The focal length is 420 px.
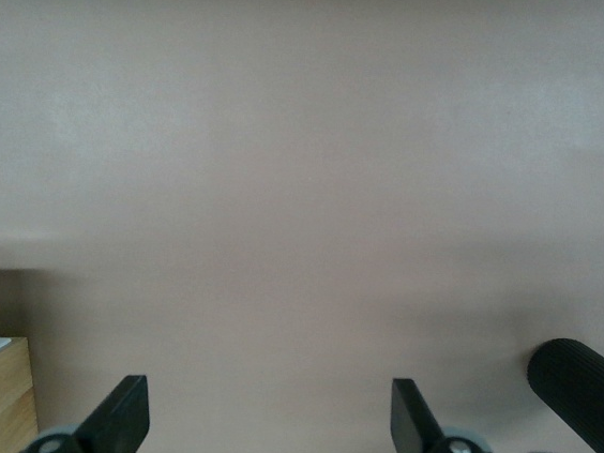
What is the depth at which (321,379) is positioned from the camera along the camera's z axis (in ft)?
1.896

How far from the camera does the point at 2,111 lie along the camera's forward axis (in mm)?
526

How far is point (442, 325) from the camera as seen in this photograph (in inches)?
22.27

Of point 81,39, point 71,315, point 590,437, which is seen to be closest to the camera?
point 590,437

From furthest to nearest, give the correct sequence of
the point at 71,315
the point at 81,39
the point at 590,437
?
the point at 71,315 > the point at 81,39 > the point at 590,437

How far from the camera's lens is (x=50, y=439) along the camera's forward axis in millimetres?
115

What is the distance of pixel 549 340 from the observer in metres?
0.569

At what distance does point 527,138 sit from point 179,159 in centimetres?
44.6

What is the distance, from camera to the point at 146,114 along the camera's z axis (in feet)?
1.725

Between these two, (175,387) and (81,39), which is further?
(175,387)

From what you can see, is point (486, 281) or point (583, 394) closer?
point (583, 394)

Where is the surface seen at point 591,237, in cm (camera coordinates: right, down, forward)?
(38.6, 1.4, 54.7)

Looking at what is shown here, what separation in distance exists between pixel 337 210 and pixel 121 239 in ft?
0.950

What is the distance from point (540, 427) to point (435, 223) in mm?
344

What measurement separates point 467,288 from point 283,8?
1.415 ft

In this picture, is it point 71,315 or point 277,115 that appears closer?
point 277,115

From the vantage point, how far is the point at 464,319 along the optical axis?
0.565 m

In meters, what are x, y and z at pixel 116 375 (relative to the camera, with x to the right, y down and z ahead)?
(-0.263, 0.211, 0.578)

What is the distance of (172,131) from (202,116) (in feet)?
0.141

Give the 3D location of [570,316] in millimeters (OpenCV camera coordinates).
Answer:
(370, 124, 564)

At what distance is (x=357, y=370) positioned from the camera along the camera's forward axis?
575 mm

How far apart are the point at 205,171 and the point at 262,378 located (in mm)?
296

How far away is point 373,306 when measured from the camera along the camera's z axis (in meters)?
0.562
